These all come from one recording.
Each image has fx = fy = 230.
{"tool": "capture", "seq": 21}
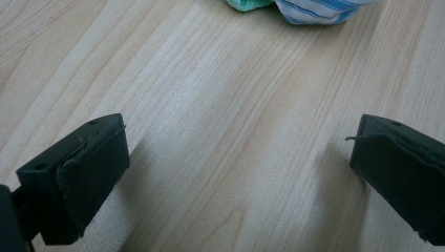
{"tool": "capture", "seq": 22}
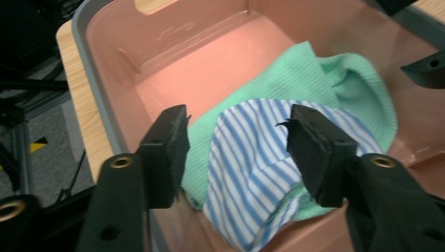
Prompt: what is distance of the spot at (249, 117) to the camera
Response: roughly 182 mm

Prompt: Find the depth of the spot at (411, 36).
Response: roughly 141 mm

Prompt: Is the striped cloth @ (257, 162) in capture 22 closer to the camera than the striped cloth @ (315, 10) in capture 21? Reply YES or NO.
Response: NO

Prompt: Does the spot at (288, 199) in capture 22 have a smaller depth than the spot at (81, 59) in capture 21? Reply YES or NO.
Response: NO

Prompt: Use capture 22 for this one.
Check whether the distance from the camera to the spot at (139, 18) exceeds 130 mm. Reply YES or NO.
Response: YES

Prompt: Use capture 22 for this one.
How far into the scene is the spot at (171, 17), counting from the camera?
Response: roughly 242 mm

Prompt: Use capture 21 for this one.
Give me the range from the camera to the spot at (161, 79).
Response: roughly 111 mm

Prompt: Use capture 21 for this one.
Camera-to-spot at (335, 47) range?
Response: roughly 120 mm

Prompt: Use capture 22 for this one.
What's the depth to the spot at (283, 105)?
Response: roughly 190 mm

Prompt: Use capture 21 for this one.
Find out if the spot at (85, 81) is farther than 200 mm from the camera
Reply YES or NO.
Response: NO

